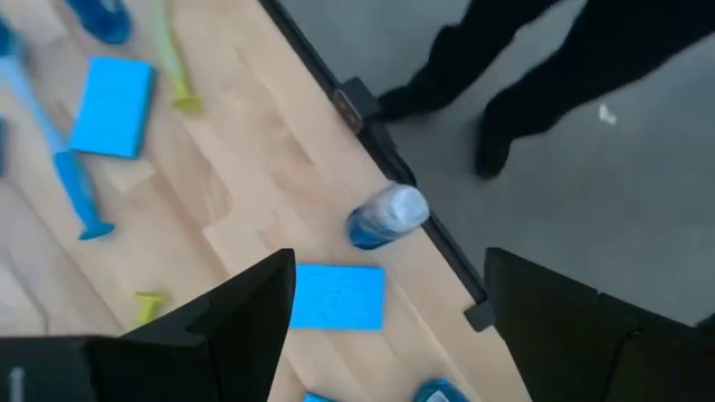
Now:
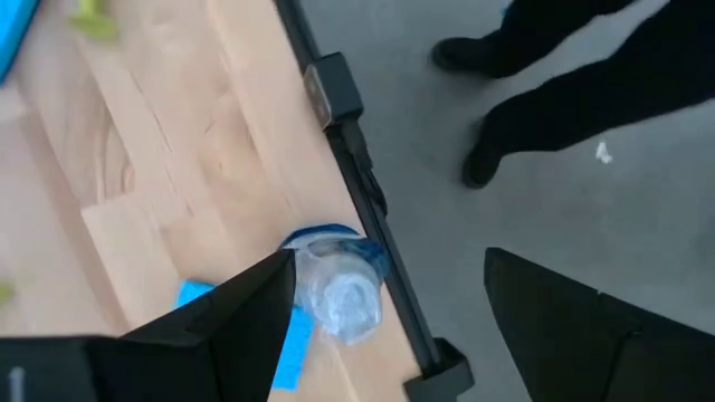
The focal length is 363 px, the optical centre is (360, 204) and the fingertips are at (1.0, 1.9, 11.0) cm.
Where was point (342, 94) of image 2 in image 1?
[364, 103]
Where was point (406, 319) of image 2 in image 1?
[453, 262]
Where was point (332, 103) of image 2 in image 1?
[359, 111]
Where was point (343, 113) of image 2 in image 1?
[369, 115]
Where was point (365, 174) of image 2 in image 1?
[392, 155]
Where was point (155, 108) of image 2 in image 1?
[236, 149]
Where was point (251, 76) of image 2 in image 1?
[294, 110]
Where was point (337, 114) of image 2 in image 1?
[365, 117]
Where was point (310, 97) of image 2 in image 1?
[340, 114]
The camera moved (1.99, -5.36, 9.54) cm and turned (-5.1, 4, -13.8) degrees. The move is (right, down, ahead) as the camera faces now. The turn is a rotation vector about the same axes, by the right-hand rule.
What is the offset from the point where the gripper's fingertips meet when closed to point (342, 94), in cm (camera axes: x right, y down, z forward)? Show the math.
In image 1: (364, 103)
Lens distortion: small
Without the rotation = (364, 103) rotated by (5.1, -4, 13.8) degrees = (367, 69)
Disparity in x = 367 - 342 = 25 px
Pixels from centre = 367 - 360 = 7 px
Depth = (focal length * move right - pixels from centre * move ahead) / disparity = (363 * 1.99 - 7 * 9.54) / 25 = (722.37 - 66.78) / 25 = 655.59 / 25 = 26.2 cm
Right of the camera = (x - centre x) * depth / focal length = (342 - 360) * 26.2 / 363 = -1.3 cm
Down from the camera = (y - centre y) * depth / focal length = (94 - 204) * 26.2 / 363 = -7.9 cm
From the fingertips = (right, down, depth) - fingertips = (-1.3, -7.9, 26.2) - (1.0, 1.9, 11.0) = (-2.3, -9.8, 15.2) cm
Would the fingertips close on that exact spot? no
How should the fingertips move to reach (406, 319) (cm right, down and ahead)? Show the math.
In image 1: (453, 262)
Lens distortion: small
Without the rotation = (453, 262) rotated by (5.1, -4, 13.8) degrees = (414, 246)
Disparity in y = 246 - 319 = -73 px
Pixels from centre = 246 - 204 = 42 px
Depth = (focal length * move down - pixels from centre * move ahead) / disparity = (363 * (-5.36) - 42 * 9.54) / (-73) = (-1945.68 - 400.68) / (-73) = -2346.36 / (-73) = 32.1 cm
Right of the camera = (x - centre x) * depth / focal length = (406 - 360) * 32.1 / 363 = 4.1 cm
Down from the camera = (y - centre y) * depth / focal length = (319 - 204) * 32.1 / 363 = 10.2 cm
From the fingertips = (right, down, depth) - fingertips = (4.1, 10.2, 32.1) - (1.0, 1.9, 11.0) = (3.1, 8.3, 21.1) cm
Would the fingertips close on that exact spot? no
